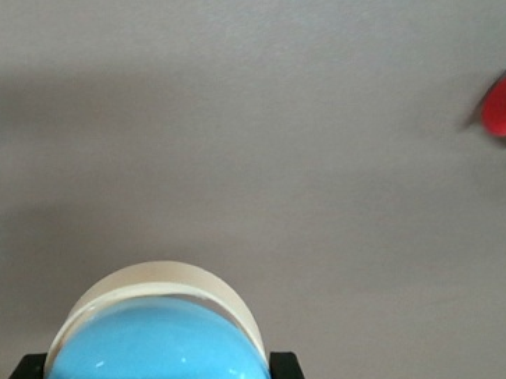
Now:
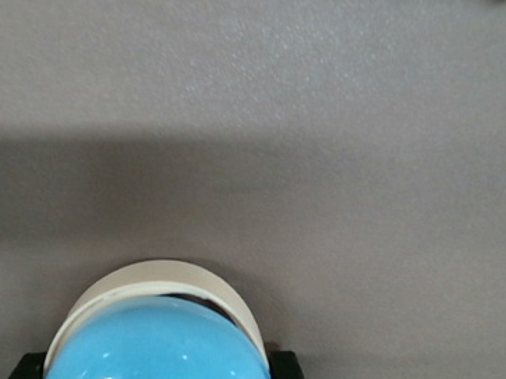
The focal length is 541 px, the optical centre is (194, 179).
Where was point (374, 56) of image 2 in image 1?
[505, 232]
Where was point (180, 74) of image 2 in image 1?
[412, 254]
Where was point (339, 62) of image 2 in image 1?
[488, 237]
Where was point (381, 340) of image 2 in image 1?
out of view
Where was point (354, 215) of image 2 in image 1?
[497, 305]
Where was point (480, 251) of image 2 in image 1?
out of view
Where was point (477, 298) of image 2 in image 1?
out of view
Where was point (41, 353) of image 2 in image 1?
on the gripper
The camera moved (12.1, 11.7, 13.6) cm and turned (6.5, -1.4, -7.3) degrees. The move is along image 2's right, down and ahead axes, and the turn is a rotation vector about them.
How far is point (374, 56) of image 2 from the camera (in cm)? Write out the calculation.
In image 1: (505, 232)
Lens distortion: small
With the camera's turn undone = (505, 232) rotated by (-6.5, 1.4, 7.3) degrees = (516, 338)
Parallax in y = 338 - 56 = 282 px
Pixels from centre = 338 - 179 = 159 px
Depth = (focal length * move down - pixels from centre * move ahead) / parallax = (541 * 11.7 - 159 * 13.6) / 282 = (6329.7 - 2162.4) / 282 = 4167.3 / 282 = 14.8 cm
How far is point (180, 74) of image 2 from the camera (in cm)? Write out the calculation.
In image 1: (412, 254)
Lens distortion: small
With the camera's turn undone = (412, 254) rotated by (-6.5, 1.4, 7.3) degrees = (418, 348)
Parallax in y = 348 - 74 = 274 px
Pixels from centre = 348 - 179 = 169 px
Depth = (focal length * move down - pixels from centre * move ahead) / parallax = (541 * 11.7 - 169 * 13.6) / 274 = (6329.7 - 2298.4) / 274 = 4031.3 / 274 = 14.7 cm
